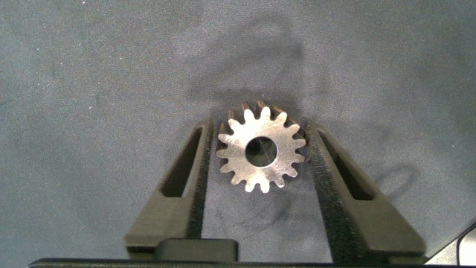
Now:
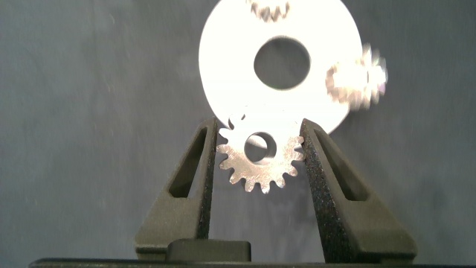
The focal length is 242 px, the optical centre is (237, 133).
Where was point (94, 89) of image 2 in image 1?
out of view
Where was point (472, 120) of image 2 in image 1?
out of view
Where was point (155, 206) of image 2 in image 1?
on the gripper
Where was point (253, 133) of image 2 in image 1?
moved
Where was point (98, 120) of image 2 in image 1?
out of view
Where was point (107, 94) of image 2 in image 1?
out of view
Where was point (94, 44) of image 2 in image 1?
out of view
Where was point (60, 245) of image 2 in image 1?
out of view
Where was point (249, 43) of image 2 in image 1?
out of view
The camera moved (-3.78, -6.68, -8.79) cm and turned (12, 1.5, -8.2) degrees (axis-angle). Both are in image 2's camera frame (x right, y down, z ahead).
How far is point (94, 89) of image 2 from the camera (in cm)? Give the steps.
Match in image 1: out of view, so can't triangulate
Depth ~ 20.5 cm
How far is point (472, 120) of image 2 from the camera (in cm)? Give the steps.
Match in image 1: out of view, so can't triangulate
Depth ~ 22.9 cm
